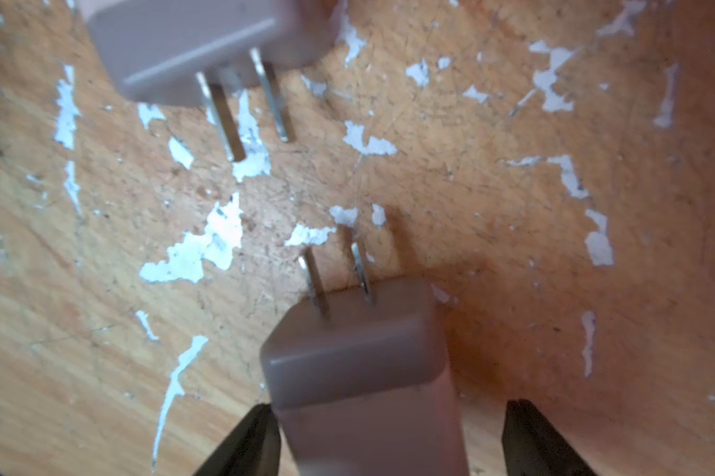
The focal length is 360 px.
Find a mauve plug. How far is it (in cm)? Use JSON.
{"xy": [366, 403], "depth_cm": 7.8}
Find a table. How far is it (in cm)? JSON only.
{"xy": [608, 239], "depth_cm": 9.3}
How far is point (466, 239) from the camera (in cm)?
9.6
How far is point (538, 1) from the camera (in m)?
0.08
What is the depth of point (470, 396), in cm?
10.6
